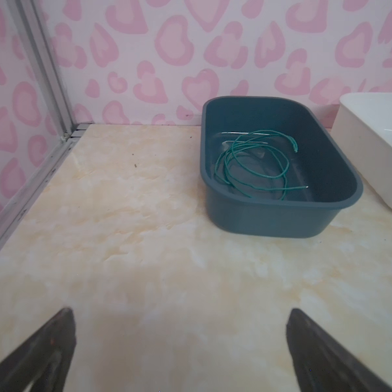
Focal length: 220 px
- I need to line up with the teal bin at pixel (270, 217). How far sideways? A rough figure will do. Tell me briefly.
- Just about 9 centimetres right.
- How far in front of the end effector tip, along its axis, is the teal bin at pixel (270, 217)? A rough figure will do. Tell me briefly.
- Close to 12 centimetres.
